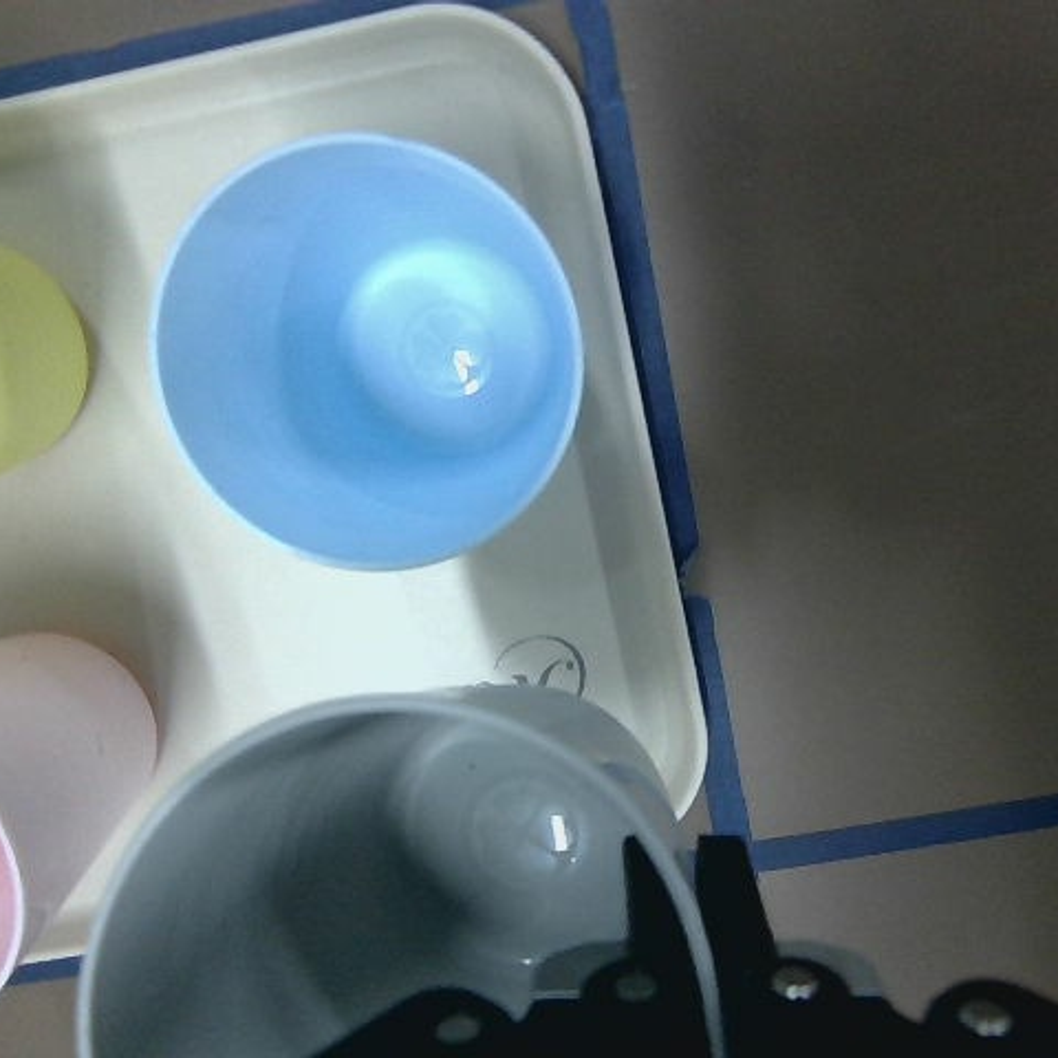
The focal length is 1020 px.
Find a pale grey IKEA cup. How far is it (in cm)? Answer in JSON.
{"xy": [375, 849], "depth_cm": 19.7}
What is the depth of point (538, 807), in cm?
21.1
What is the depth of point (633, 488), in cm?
24.6
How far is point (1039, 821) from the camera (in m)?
0.264
